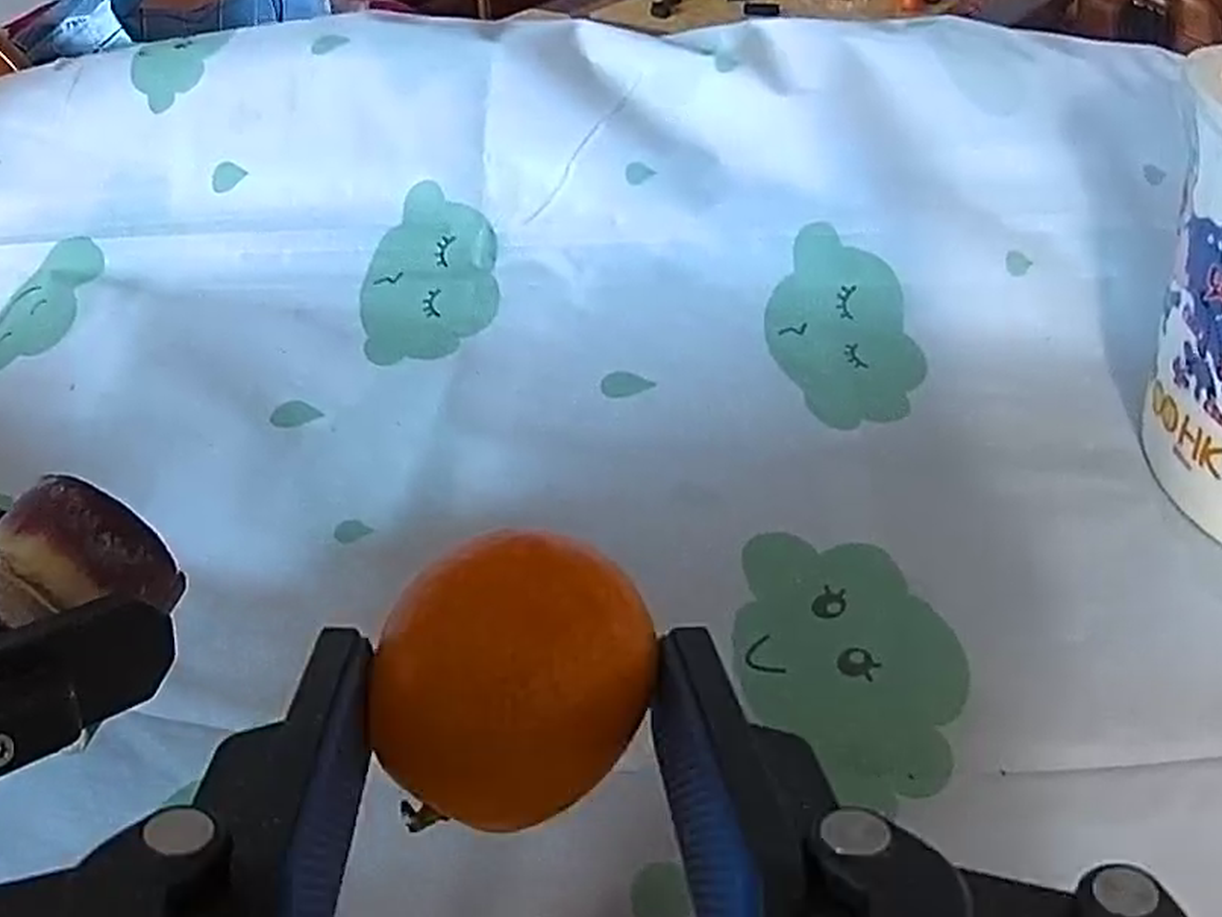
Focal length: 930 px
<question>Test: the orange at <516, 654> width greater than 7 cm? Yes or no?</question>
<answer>no</answer>
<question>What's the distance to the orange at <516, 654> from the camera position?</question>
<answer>10.8 cm</answer>
